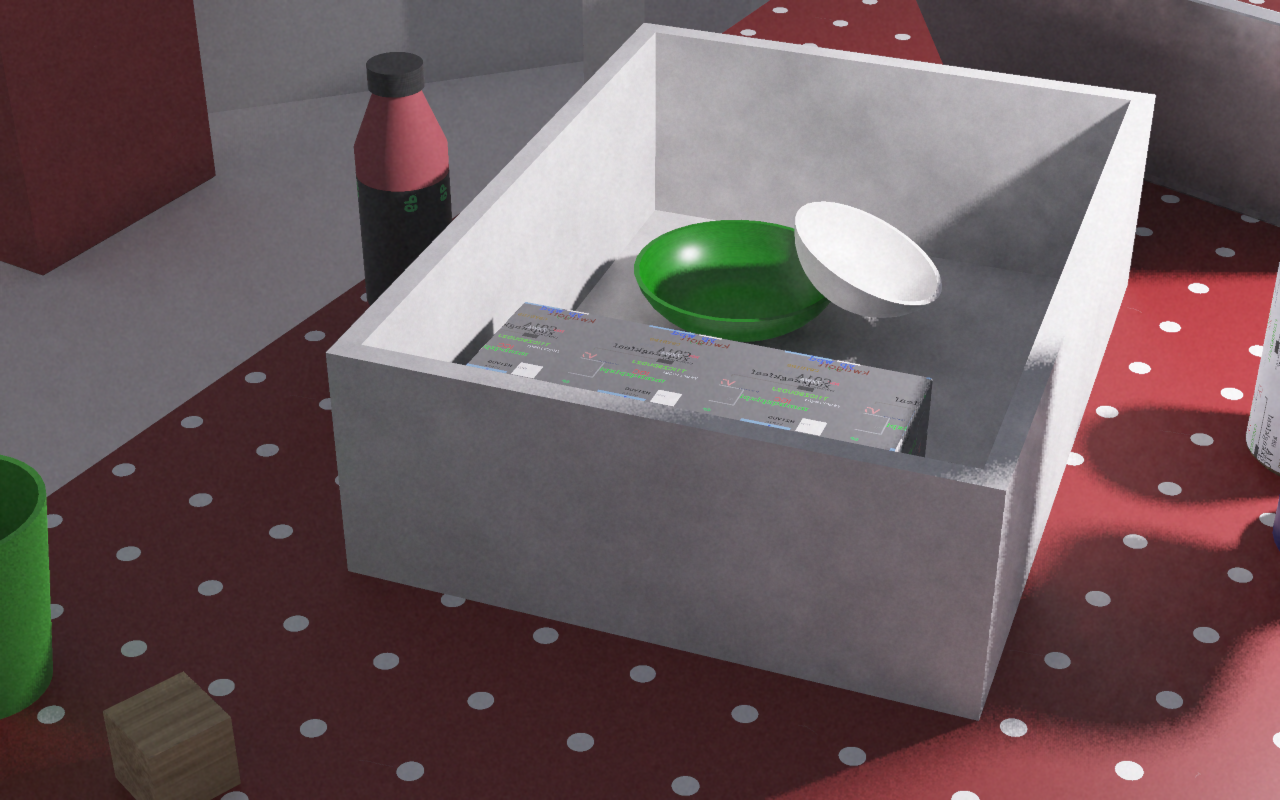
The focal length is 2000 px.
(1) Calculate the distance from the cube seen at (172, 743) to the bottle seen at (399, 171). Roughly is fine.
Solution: 38 centimeters
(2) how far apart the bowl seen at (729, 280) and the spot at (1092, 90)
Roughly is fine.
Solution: 23 centimeters
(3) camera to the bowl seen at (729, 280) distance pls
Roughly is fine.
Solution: 116 centimeters
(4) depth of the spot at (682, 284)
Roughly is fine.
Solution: 115 centimeters
